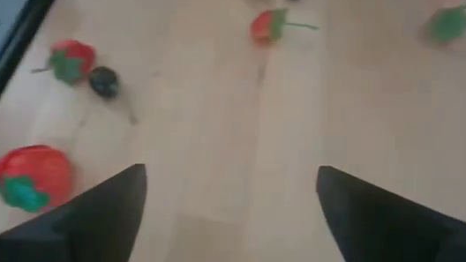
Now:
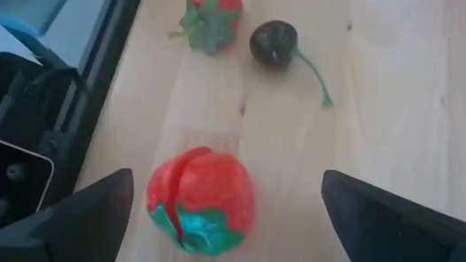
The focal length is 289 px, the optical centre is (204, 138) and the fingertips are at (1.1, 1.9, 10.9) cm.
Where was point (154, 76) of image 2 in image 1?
[29, 96]
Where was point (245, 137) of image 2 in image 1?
[81, 141]
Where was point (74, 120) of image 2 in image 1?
out of view
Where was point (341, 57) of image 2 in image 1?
[146, 92]
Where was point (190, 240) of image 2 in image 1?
[11, 199]
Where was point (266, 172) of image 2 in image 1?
[90, 163]
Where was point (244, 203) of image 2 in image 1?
[54, 177]
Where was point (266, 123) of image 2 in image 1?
[95, 132]
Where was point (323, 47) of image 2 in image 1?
[137, 84]
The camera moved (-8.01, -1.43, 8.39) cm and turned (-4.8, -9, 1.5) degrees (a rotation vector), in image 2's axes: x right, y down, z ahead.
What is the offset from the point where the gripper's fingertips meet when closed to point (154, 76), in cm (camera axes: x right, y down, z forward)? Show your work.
Same point in image 1: (29, 96)
Lens distortion: small
With the camera's turn undone = (29, 96) rotated by (4.8, 9, -1.5) degrees = (83, 79)
Shift in x = 83 − 154 = -71 px
Pixels from centre = 83 − 204 = -121 px
Depth = (focal length × move right − pixels from centre × move ahead) ÷ shift = (289 × (-8.01) − (-121) × 8.39) ÷ (-71) = (-2314.89 − (-1015.19)) ÷ (-71) = -1299.7 ÷ (-71) = 18.3 cm
Right of the camera = (x − centre x) × depth ÷ focal length = (154 − 204) × 18.3 ÷ 289 = -3.2 cm
Down from the camera = (y − centre y) × depth ÷ focal length = (76 − 138) × 18.3 ÷ 289 = -3.9 cm
Offset = (right, down, depth) − fingertips = (-3.2, -3.9, 18.3) − (1.1, 1.9, 10.9) = (-4.3, -5.8, 7.4) cm
Between the fingers? no
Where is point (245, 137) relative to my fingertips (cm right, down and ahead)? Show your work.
Same point in image 1: (81, 141)
Lens distortion: small
With the camera's turn undone = (81, 141) rotated by (4.8, 9, -1.5) degrees = (131, 120)
Shift in x = 131 − 245 = -114 px
Pixels from centre = 131 − 204 = -73 px
Depth = (focal length × move right − pixels from centre × move ahead) ÷ shift = (289 × (-8.01) − (-73) × 8.39) ÷ (-114) = (-2314.89 − (-612.47)) ÷ (-114) = -1702.42 ÷ (-114) = 14.9 cm
Right of the camera = (x − centre x) × depth ÷ focal length = (245 − 204) × 14.9 ÷ 289 = 2.1 cm
Down from the camera = (y − centre y) × depth ÷ focal length = (137 − 138) × 14.9 ÷ 289 = -0.1 cm
Offset = (right, down, depth) − fingertips = (2.1, -0.1, 14.9) − (1.1, 1.9, 10.9) = (1.0, -2.0, 4.0) cm
Between the fingers? no
